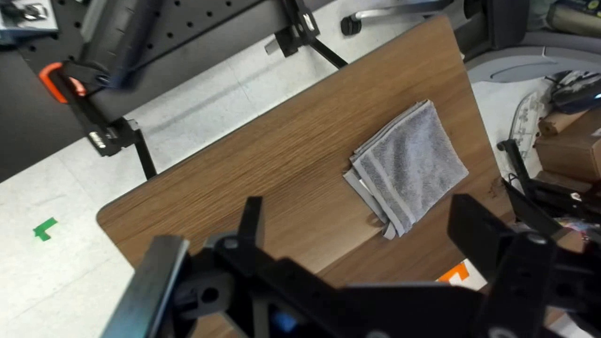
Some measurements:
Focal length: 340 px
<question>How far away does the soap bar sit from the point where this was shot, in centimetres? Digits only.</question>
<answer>not in frame</answer>
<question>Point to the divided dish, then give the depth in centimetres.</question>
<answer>divided dish not found</answer>
